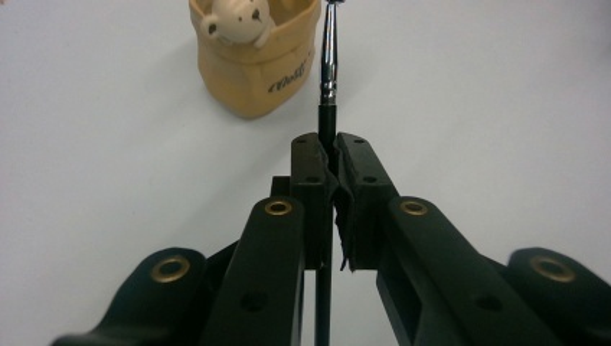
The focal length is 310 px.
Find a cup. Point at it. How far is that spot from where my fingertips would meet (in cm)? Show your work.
Where the fingertips would meet: pixel (333, 178), depth ≈ 11.2 cm
Cup: pixel (255, 72), depth ≈ 18.9 cm
Forward = object depth − fingertip depth = 18.9 − 11.2 = 7.7 cm
Right of the fingertips ≈ -4.0 cm
Down from the fingertips ≈ -6.3 cm
Total distance = √(forward² + right² + down²) = √(7.7² + (-4.0)² + (-6.3)²) = 10.7 cm
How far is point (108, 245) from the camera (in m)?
0.20
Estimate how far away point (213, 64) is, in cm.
19.3
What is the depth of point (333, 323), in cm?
19.4
